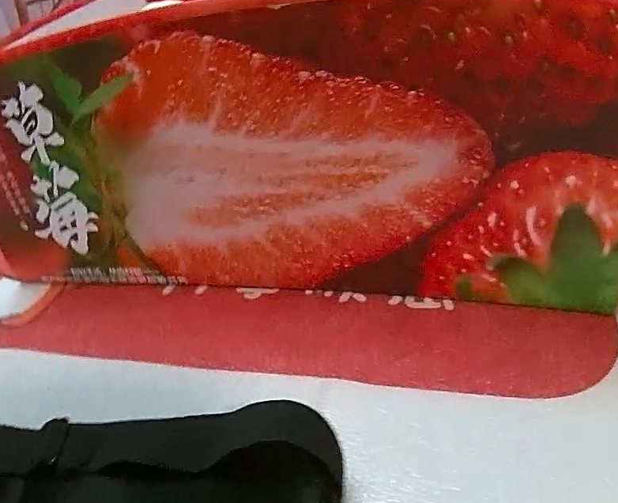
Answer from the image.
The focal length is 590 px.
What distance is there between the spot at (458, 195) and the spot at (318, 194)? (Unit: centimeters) 5.4
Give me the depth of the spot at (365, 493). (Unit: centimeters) 17.7
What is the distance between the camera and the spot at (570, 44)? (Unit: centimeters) 17.1
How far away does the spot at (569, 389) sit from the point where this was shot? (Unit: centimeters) 19.9
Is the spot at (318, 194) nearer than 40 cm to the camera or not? Yep
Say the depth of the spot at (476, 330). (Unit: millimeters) 230
